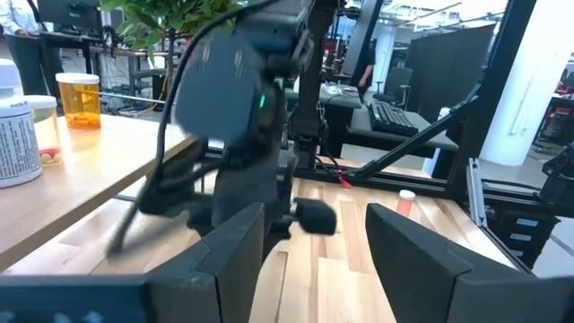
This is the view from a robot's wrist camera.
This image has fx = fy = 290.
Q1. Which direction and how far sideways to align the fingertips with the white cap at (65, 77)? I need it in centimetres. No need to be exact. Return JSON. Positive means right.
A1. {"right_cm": -29}

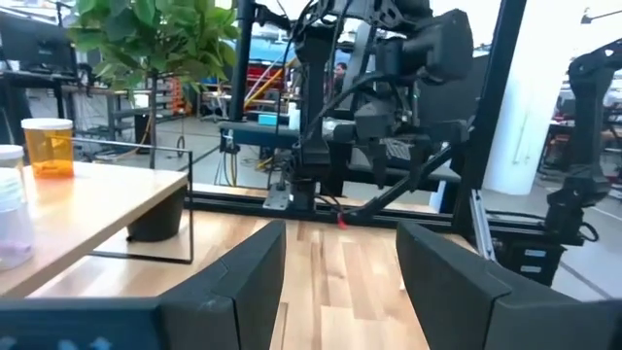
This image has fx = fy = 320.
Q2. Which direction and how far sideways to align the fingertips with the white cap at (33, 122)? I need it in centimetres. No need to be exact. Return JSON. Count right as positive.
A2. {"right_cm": -33}

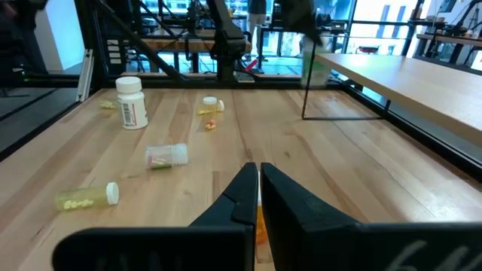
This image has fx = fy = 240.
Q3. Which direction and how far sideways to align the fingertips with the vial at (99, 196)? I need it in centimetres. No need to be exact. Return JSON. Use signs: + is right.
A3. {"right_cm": -18}

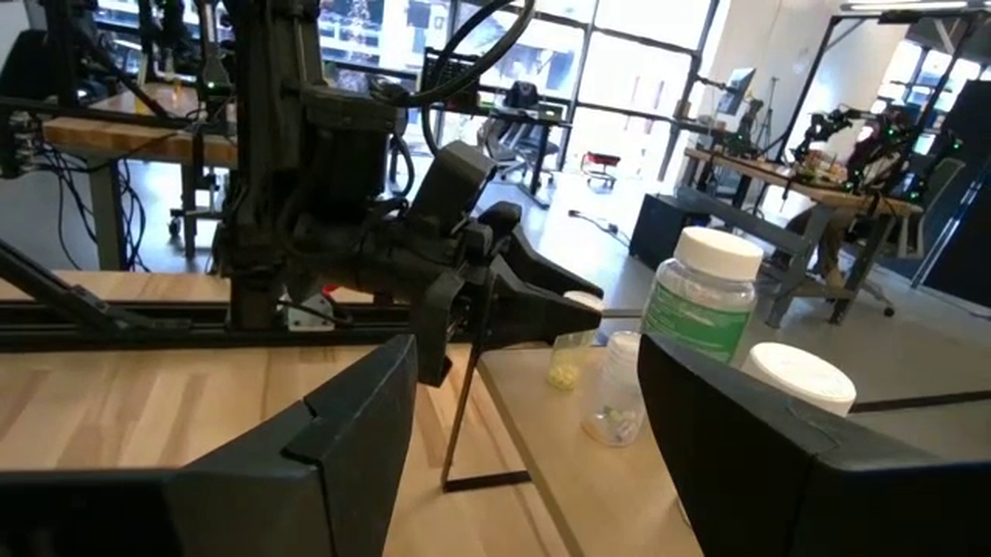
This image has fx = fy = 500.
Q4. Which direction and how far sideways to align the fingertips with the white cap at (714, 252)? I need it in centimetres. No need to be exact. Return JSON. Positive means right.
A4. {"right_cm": 12}

